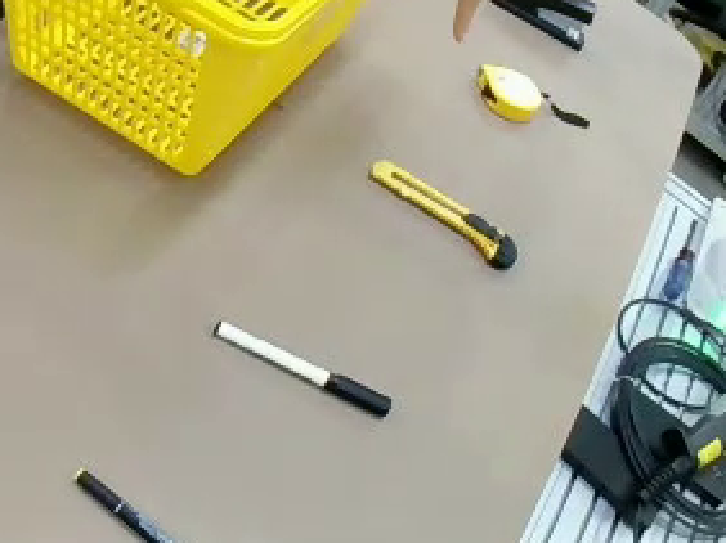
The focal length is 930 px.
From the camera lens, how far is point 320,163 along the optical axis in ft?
2.59

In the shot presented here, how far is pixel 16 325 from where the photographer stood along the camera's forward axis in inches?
23.50

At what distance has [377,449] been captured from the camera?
0.65 metres

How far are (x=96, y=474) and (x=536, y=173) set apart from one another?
1.715 feet

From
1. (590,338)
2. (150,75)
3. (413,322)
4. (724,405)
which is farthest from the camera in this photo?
(724,405)

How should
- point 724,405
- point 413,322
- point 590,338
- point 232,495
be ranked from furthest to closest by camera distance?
point 724,405
point 590,338
point 413,322
point 232,495

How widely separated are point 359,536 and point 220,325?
0.583 ft

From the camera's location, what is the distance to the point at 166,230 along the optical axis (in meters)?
0.69

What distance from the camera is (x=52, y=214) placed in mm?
659

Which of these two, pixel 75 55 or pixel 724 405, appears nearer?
pixel 75 55

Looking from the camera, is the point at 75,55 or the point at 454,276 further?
the point at 454,276

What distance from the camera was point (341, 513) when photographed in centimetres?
60.8

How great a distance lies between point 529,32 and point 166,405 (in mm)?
651

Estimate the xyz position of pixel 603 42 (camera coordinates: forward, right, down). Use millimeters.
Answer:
(1092, 298, -277)

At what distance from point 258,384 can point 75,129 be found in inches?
10.16

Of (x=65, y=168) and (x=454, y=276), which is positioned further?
(x=454, y=276)

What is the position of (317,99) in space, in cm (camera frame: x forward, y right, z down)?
(83.8, -3.8, -15.7)

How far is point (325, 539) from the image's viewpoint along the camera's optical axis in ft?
1.94

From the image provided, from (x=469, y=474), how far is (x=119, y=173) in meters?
0.35

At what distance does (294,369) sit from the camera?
0.66 metres

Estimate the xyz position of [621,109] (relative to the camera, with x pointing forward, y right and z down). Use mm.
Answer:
(1019, 295, -183)

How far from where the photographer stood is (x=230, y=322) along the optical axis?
2.173 feet

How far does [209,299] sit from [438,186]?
25.8 cm
